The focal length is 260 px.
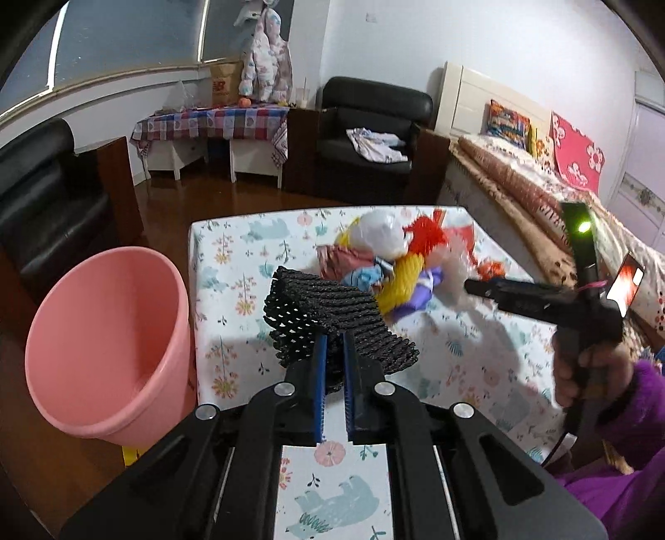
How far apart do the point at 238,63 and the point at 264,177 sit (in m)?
0.945

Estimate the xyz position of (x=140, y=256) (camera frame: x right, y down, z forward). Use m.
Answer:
(-0.225, -0.020, 0.236)

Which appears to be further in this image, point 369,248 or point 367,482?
point 369,248

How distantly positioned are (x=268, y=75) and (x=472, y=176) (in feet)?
4.751

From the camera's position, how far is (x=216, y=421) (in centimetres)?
6.1

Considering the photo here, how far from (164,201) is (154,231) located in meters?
0.384

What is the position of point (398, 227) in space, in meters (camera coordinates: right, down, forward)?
(0.072, -0.051, 0.274)

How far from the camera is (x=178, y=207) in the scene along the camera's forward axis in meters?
1.326

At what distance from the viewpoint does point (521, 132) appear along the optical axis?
1.312 metres

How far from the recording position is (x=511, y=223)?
2.009ft

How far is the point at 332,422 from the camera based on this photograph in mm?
180

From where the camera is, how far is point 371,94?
59.05 inches

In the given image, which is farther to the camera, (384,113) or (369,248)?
(384,113)

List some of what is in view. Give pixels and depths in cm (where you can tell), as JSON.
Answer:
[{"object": "pink bin", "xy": [104, 349]}, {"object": "black armchair", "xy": [370, 137], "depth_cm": 135.8}, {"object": "low chequered table", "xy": [216, 129], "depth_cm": 133.2}, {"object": "black foam net", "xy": [333, 320]}, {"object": "floral tablecloth table", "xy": [457, 374], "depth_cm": 22.2}]

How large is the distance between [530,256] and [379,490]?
2.082ft

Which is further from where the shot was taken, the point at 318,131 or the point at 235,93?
the point at 235,93

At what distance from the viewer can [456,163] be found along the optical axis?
111.8 centimetres

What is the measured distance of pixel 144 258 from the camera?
9.30 inches
